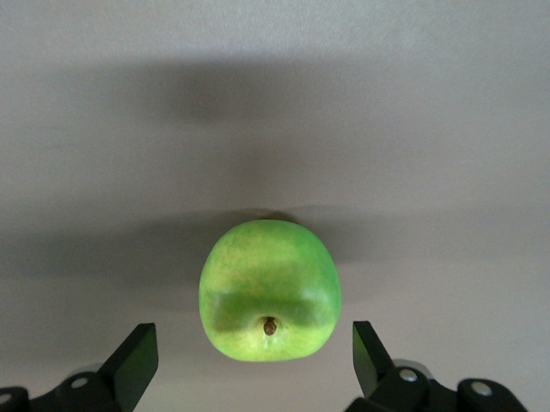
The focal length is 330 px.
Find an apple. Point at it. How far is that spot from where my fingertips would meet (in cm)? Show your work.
Where the fingertips would meet: pixel (255, 328), depth ≈ 16.4 cm
Apple: pixel (270, 295), depth ≈ 16.7 cm
Ahead = object depth − fingertip depth = 16.7 − 16.4 = 0.3 cm
Right of the fingertips ≈ 0.7 cm
Down from the fingertips ≈ -1.5 cm
Distance = √(ahead² + right² + down²) = √(0.3² + 0.7² + (-1.5)²) = 1.7 cm
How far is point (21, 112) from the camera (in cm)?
18.6
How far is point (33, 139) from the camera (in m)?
0.193
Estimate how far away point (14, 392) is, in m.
0.098
